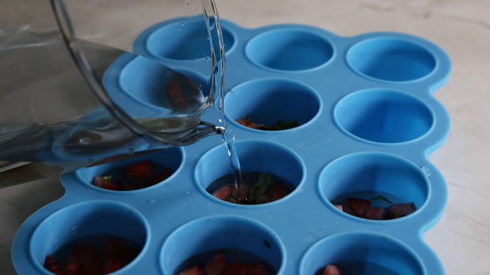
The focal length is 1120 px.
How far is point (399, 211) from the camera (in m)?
0.757
